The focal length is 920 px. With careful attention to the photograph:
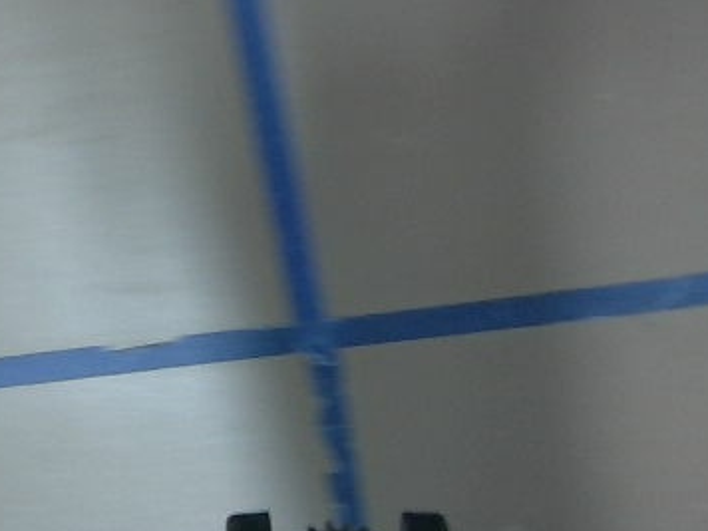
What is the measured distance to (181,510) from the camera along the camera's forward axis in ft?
0.979

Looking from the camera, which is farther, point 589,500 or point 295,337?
point 589,500

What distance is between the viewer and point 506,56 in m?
0.254

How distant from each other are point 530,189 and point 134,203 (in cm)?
11.3

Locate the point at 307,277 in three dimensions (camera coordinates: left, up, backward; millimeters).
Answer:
(14, -4, -273)

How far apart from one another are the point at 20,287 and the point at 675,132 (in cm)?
19.3

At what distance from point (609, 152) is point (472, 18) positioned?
0.054 meters

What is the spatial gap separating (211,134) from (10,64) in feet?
0.194

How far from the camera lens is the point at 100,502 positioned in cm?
29.6

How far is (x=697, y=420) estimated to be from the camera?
0.294 m

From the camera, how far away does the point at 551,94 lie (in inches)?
10.16

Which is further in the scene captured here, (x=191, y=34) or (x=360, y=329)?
(x=360, y=329)

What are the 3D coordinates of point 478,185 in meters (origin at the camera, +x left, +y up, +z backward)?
(-0.035, 0.023, -0.266)

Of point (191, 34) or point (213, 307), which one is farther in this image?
point (213, 307)

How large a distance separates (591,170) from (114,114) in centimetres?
13.5

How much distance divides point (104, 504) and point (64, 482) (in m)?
0.015

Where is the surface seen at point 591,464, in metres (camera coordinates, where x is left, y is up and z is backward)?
(-0.073, -0.062, -0.298)

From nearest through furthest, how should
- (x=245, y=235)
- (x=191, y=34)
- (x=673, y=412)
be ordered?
(x=191, y=34)
(x=245, y=235)
(x=673, y=412)

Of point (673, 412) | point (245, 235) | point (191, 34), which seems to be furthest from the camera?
point (673, 412)

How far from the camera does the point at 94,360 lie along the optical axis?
0.279m

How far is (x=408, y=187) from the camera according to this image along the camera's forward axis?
265 mm

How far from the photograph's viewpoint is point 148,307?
27.4 cm

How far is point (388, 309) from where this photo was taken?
27.7 centimetres
